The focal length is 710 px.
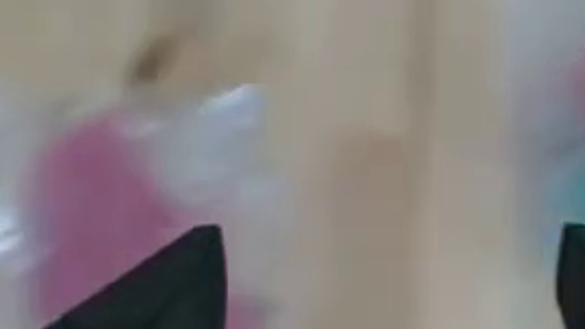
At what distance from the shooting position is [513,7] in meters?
0.36

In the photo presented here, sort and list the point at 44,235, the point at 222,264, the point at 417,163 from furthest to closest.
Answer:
1. the point at 417,163
2. the point at 44,235
3. the point at 222,264

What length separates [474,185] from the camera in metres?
0.33

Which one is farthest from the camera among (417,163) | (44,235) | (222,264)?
(417,163)

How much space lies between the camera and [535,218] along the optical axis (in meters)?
0.33

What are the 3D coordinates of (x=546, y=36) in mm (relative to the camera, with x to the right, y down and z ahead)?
(132, -67, 361)

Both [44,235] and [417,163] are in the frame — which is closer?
[44,235]

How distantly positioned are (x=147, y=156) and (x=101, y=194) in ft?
0.08

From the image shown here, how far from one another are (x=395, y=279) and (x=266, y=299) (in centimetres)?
5.7

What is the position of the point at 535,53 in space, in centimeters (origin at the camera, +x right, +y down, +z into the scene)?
(12.5, -5.7, 35.7)

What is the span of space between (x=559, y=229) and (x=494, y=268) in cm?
4.0

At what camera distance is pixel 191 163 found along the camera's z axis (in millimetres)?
308

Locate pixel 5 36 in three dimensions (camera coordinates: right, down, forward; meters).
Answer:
(-0.123, -0.055, 0.310)

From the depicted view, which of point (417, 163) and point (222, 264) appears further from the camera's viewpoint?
point (417, 163)

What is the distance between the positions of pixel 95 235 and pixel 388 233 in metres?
0.12

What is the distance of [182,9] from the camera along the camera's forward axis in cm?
32.8

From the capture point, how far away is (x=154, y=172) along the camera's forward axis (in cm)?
30.4

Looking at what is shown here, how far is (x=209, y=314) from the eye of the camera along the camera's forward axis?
0.09 metres

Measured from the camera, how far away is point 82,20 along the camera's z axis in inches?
12.51

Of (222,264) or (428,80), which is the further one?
(428,80)

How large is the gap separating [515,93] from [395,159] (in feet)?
0.25

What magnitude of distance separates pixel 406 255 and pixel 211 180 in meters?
0.09

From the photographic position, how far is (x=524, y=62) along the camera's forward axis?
1.160 feet
